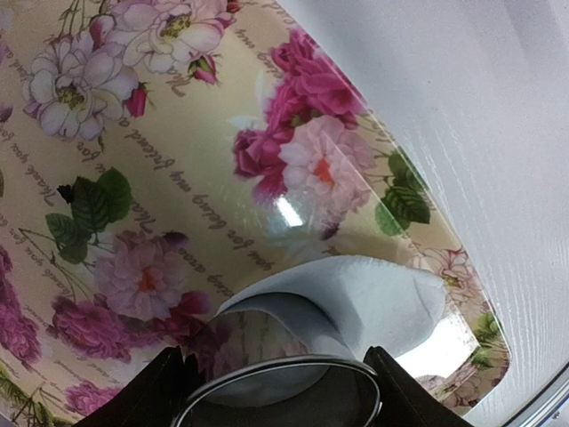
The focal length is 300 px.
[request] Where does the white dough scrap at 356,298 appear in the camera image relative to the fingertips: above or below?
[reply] above
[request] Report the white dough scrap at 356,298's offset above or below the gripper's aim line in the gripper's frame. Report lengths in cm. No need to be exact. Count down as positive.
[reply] -2
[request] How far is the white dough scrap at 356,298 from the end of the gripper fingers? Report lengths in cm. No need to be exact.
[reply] 3
